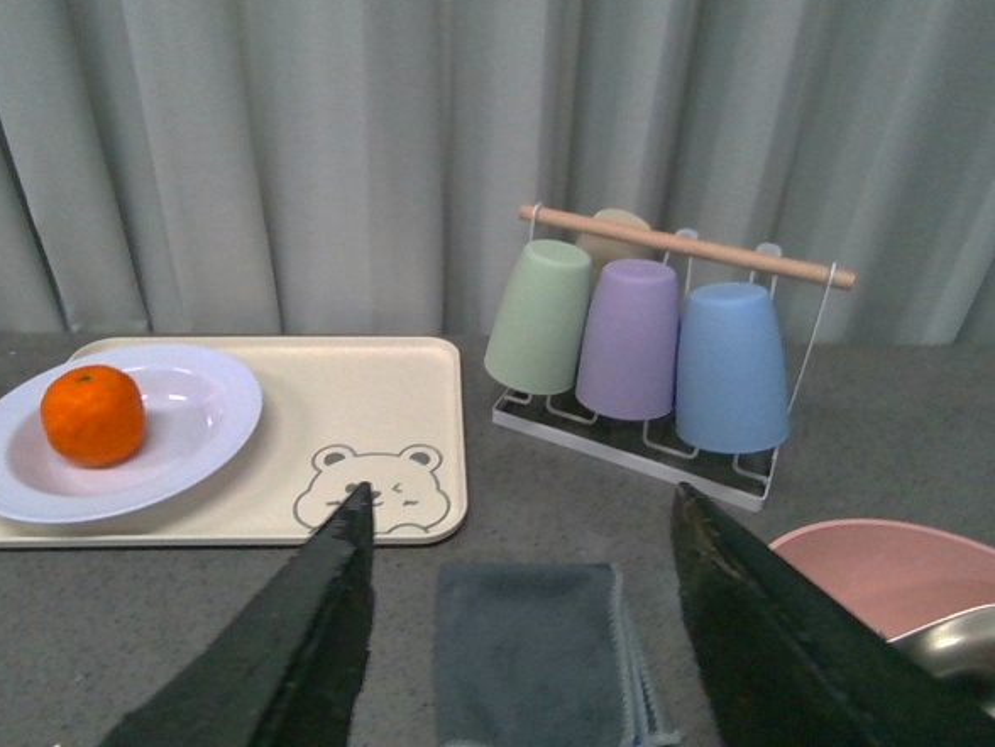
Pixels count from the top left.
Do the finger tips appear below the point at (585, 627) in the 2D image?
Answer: no
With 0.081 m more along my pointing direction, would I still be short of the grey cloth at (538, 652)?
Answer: yes
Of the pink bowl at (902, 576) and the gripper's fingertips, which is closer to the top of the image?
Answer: the gripper's fingertips
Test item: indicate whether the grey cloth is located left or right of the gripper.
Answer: right
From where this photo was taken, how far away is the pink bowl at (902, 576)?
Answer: about 0.374 m
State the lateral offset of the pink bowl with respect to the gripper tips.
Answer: right 0.243 m
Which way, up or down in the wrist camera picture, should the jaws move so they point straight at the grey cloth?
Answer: down
